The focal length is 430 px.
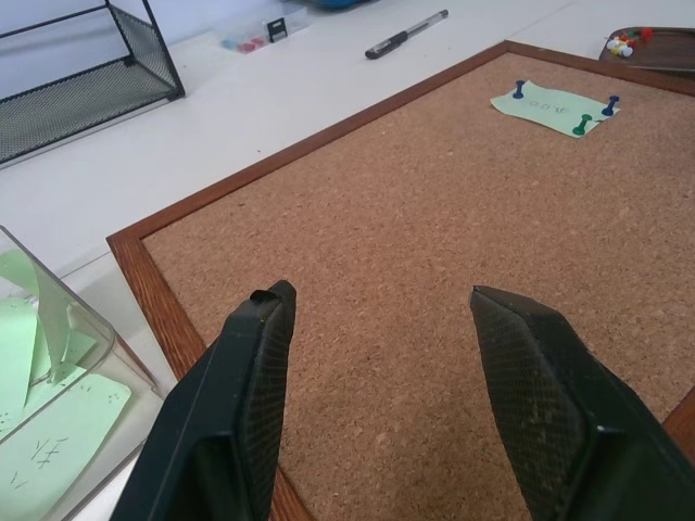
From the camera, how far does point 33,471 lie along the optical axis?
159 mm

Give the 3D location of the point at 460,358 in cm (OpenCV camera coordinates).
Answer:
(4.7, 4.0, 17.8)

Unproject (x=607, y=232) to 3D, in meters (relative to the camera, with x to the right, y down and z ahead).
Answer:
(0.133, -0.015, 0.216)

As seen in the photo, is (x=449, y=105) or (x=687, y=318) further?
(x=449, y=105)

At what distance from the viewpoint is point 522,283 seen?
0.661 ft

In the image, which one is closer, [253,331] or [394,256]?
[253,331]

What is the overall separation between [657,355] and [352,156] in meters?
0.214

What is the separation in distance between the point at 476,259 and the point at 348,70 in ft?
1.005

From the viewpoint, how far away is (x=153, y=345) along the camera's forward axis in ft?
0.697

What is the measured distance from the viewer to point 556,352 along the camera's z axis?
6.8 centimetres

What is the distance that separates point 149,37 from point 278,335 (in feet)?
1.611

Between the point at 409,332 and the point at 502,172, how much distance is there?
0.133 metres

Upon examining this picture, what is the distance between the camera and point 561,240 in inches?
8.57

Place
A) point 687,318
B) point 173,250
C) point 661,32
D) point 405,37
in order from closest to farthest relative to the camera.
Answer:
1. point 687,318
2. point 173,250
3. point 661,32
4. point 405,37

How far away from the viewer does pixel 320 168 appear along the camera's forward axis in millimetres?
301

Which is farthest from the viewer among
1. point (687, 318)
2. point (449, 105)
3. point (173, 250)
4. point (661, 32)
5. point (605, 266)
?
point (661, 32)

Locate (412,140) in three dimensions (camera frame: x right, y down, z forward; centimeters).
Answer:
(4.7, -8.9, 30.8)

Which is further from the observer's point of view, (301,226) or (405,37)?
(405,37)

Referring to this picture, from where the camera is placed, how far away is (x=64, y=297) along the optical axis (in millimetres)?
185

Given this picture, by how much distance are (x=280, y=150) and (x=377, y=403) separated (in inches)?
9.33

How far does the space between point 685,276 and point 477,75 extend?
249mm

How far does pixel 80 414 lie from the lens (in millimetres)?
167

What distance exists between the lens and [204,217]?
10.99 inches
